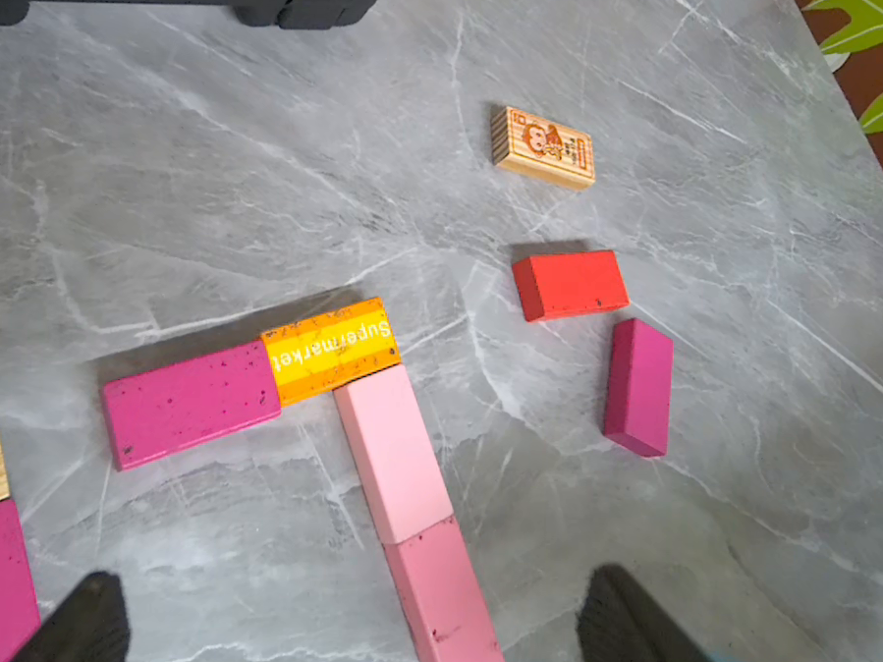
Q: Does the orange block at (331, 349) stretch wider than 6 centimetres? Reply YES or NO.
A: NO
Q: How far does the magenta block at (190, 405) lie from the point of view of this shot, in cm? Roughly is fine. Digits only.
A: 24
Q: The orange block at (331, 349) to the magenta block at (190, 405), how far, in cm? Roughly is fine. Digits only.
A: 6
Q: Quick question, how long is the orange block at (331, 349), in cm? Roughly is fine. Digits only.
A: 5
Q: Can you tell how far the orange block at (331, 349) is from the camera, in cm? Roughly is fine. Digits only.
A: 27
